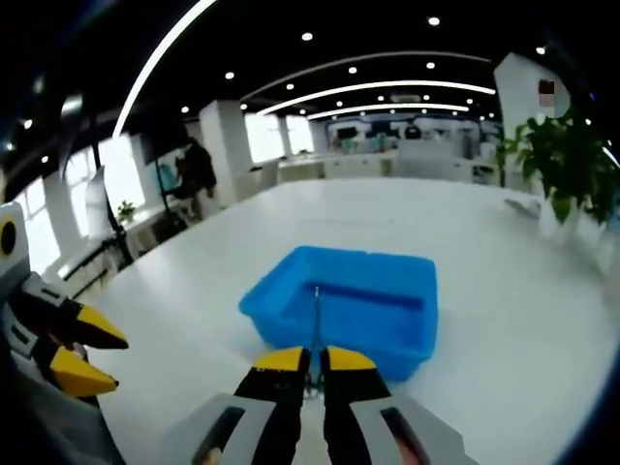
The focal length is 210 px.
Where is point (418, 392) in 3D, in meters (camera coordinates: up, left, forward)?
(-0.119, -0.087, 0.121)

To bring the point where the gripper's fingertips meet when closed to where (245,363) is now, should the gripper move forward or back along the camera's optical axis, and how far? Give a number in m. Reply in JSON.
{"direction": "forward", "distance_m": 0.051}

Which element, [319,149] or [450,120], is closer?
[450,120]

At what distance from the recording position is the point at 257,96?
11.116 feet

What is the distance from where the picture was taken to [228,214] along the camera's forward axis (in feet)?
2.409

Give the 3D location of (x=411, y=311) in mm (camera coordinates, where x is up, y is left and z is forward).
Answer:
(-71, -110, 202)

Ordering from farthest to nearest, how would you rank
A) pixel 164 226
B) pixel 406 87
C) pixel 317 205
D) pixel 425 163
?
pixel 406 87, pixel 164 226, pixel 425 163, pixel 317 205

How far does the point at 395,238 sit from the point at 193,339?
14.34 inches

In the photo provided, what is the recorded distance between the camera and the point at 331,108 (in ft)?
15.327

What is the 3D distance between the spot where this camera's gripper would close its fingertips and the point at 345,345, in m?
0.025

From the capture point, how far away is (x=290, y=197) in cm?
80.3

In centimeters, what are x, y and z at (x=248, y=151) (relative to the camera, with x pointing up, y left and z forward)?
(193.2, 128.8, 366.9)

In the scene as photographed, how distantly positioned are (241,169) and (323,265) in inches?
154.89

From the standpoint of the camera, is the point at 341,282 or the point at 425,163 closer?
the point at 341,282

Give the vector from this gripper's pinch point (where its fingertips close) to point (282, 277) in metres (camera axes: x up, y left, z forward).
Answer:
(0.027, 0.039, 0.110)

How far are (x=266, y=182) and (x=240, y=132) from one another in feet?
8.352

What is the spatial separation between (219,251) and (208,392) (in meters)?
0.341

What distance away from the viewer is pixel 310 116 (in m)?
4.913

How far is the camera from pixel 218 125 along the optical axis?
9.533 feet

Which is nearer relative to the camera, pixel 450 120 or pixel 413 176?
pixel 413 176

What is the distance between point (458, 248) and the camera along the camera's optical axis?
0.292 meters

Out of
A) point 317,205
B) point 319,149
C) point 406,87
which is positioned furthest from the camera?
point 319,149

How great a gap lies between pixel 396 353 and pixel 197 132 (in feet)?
15.667

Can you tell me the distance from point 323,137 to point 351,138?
2.991ft

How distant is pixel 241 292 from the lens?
11.37 inches

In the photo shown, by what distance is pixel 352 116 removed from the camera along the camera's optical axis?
460.9 cm

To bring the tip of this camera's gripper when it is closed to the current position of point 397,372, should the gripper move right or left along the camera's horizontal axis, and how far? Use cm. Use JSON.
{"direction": "right", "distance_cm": 6.3}
